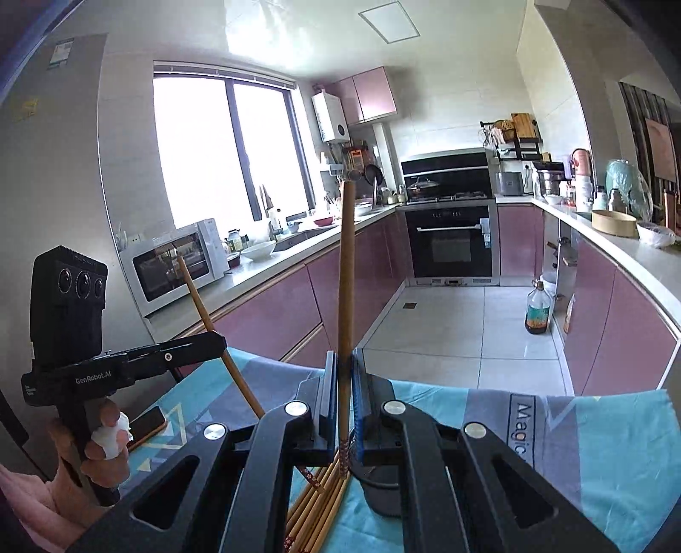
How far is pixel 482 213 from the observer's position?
1781mm

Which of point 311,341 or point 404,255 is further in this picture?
point 404,255

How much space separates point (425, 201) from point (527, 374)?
1572mm

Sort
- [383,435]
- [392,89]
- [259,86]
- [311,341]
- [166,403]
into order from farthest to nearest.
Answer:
[392,89]
[259,86]
[311,341]
[166,403]
[383,435]

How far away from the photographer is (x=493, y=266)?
1.928 meters

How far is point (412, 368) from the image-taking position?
4.493ft

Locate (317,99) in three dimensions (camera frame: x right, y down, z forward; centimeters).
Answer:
(-23.1, -178.1, 189.2)

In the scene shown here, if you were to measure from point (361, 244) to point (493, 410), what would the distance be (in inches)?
55.75

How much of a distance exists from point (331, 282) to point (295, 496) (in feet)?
3.581

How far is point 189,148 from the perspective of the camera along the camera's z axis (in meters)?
1.163

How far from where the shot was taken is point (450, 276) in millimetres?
2165

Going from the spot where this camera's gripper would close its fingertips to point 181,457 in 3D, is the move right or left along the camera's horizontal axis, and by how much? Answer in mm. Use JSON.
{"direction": "left", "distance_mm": 45}

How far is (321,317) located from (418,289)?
1.344 meters

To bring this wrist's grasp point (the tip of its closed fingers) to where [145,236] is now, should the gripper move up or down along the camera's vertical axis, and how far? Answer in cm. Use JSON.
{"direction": "up", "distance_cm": 29.7}

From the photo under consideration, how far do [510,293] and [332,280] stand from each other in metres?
1.500

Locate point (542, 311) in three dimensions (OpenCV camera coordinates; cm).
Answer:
(118.8, 9.9, 122.6)

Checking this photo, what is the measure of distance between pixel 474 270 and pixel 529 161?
4.012 ft

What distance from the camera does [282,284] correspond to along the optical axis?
0.979 m

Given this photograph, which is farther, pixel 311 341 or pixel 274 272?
pixel 311 341

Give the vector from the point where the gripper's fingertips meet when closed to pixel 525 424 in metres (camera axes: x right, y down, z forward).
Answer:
(0.213, 0.116, 0.094)

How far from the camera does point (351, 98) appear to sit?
6.651 feet

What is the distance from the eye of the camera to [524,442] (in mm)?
204

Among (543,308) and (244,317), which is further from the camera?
(543,308)

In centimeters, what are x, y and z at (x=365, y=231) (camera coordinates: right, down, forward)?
(14.6, -40.6, 164.2)

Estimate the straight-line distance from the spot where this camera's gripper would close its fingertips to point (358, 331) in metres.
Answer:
1.479

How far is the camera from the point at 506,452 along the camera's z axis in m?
0.051

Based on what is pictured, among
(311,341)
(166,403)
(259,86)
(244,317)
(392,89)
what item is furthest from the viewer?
(392,89)
